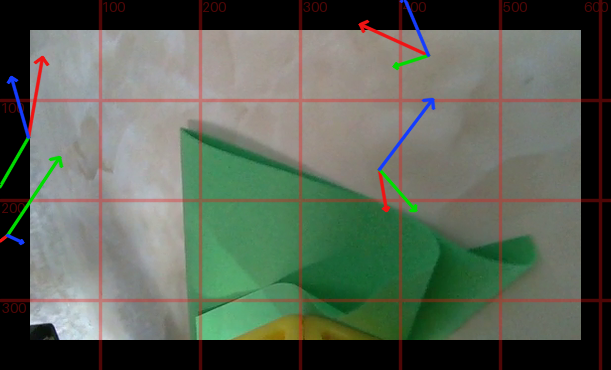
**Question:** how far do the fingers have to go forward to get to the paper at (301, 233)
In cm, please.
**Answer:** Approx. 0.6 centimeters.

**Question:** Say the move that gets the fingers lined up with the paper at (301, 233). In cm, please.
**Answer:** 0.1 centimeters to the left and 2.5 centimeters up, then it's aligned.

